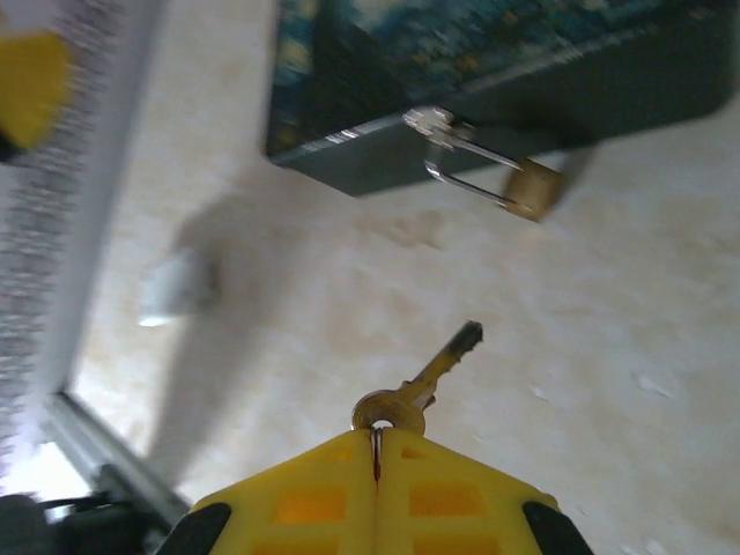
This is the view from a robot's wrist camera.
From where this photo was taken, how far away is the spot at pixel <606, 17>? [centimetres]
Maybe 16.7cm.
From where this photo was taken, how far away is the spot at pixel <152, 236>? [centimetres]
Maybe 55.2cm.
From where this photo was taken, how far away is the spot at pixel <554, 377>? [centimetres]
Maybe 24.0cm.
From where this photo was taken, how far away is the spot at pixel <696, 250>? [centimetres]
Maybe 21.0cm.
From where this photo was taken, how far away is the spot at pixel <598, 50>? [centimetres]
Maybe 17.0cm.
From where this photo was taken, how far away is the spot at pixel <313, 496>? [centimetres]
Maybe 7.2cm.
